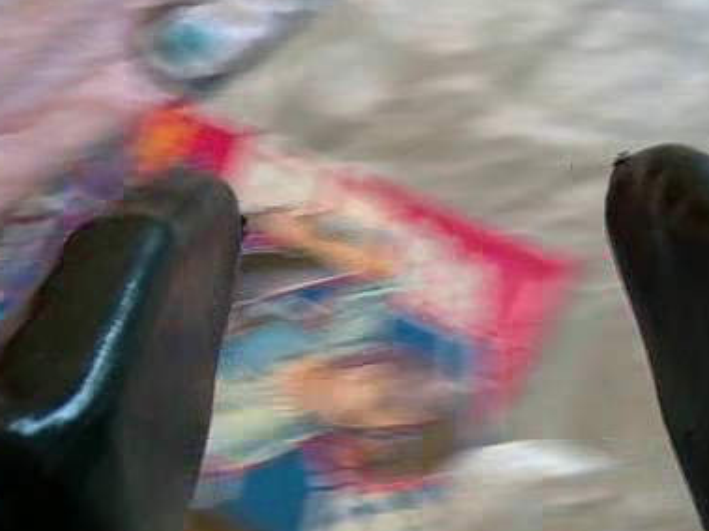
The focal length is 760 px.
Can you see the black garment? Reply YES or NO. NO
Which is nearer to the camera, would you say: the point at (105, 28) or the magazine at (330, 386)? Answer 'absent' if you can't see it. The magazine at (330, 386) is closer to the camera.
